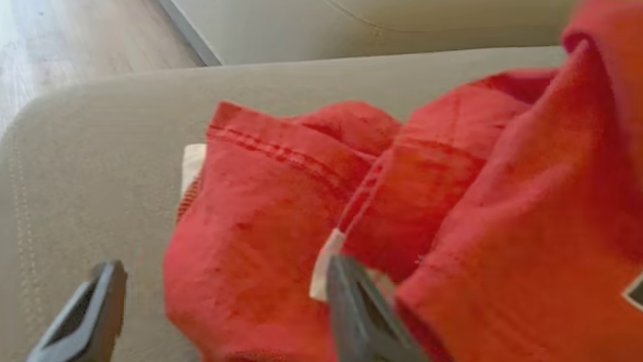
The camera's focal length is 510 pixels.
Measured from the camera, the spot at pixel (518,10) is 781 mm away.
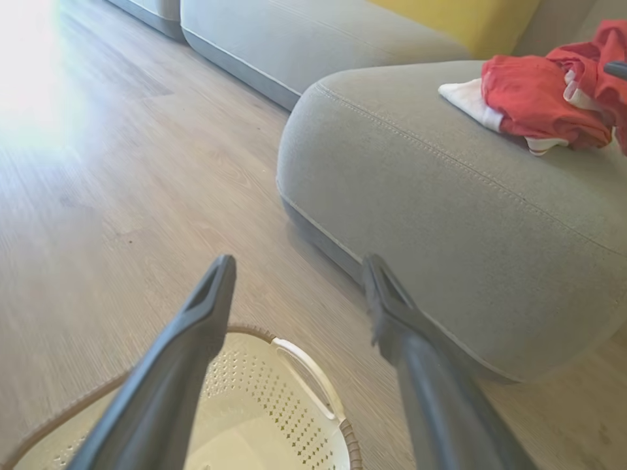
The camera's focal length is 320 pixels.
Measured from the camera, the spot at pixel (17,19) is 1390 mm away.
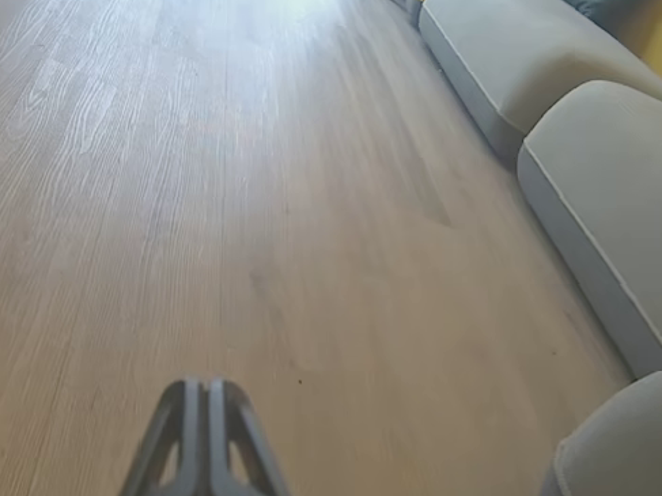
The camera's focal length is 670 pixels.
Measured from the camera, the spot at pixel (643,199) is 1457 mm away.
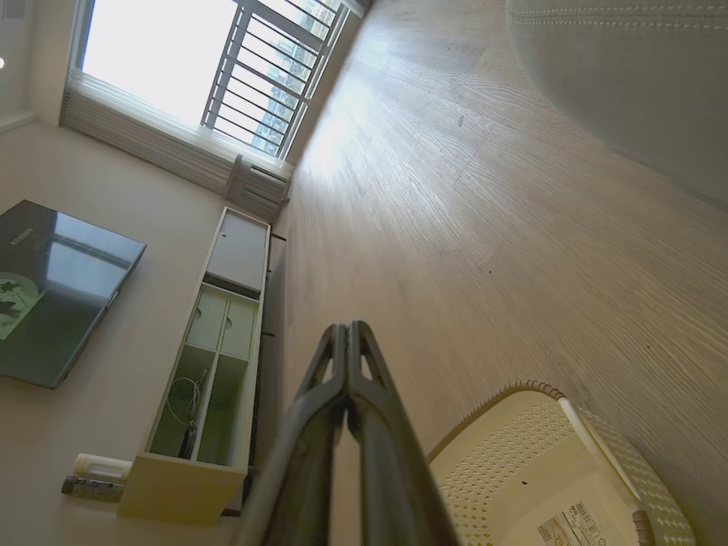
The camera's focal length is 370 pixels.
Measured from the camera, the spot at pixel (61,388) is 1540 mm away.
